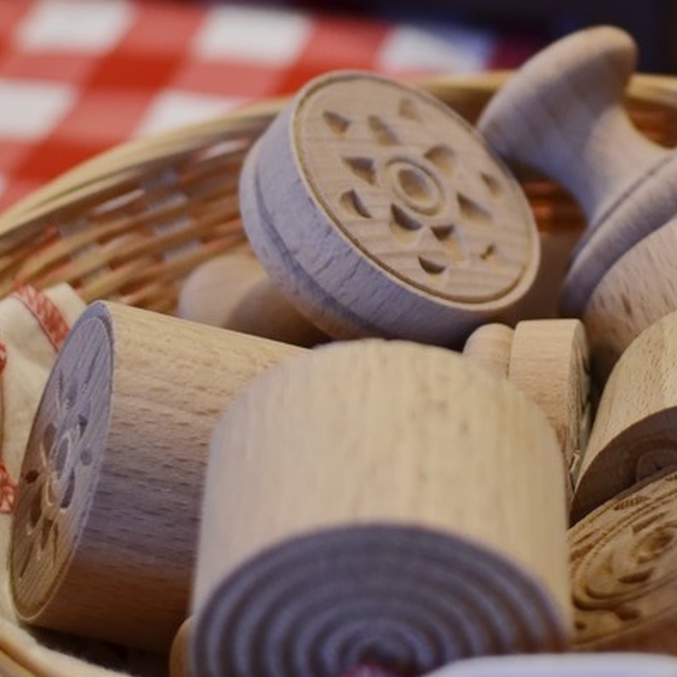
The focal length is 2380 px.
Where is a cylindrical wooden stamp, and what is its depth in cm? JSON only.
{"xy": [377, 522], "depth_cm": 32.1}
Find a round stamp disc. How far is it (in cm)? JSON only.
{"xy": [415, 188], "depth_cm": 44.1}
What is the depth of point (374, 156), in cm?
43.6
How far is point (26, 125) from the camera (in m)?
0.621
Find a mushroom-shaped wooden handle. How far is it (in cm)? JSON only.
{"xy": [604, 147], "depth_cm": 46.5}
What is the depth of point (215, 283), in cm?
45.5
